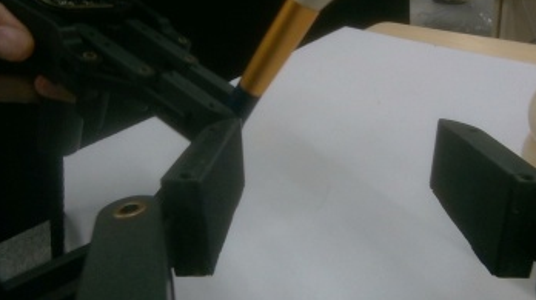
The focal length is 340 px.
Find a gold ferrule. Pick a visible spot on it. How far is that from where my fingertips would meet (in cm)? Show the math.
Where the fingertips would meet: pixel (333, 137), depth ≈ 11.2 cm
Gold ferrule: pixel (294, 17), depth ≈ 12.7 cm
Forward = object depth - fingertip depth = 12.7 - 11.2 = 1.5 cm
Right of the fingertips ≈ -1.4 cm
Down from the fingertips ≈ -4.5 cm
Total distance = sqrt(forward^2 + right^2 + down^2) = sqrt(1.5^2 + (-1.4)^2 + (-4.5)^2) = 4.9 cm
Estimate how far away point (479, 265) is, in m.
0.210
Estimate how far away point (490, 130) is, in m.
0.313
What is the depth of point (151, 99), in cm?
15.4
